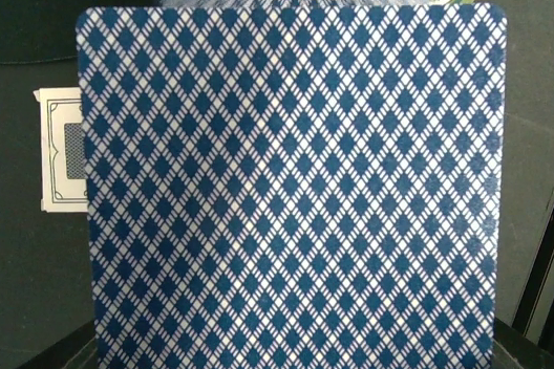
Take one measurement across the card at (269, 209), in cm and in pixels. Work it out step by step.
Physical span ≈ 6.3 cm
Opposite edges: (88, 209), (499, 209)
Apparent span = 499 − 88 = 411 px
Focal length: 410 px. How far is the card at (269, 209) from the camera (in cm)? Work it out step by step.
Depth = focal length × physical span ÷ apparent span = 410 × 6.3 ÷ 411 = 6.3 cm
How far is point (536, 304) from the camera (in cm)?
22.4
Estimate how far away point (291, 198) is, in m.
0.063
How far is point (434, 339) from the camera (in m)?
0.065
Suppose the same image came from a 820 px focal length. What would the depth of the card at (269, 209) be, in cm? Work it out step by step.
Depth = focal length × physical span ÷ apparent span = 820 × 6.3 ÷ 411 = 12.6 cm
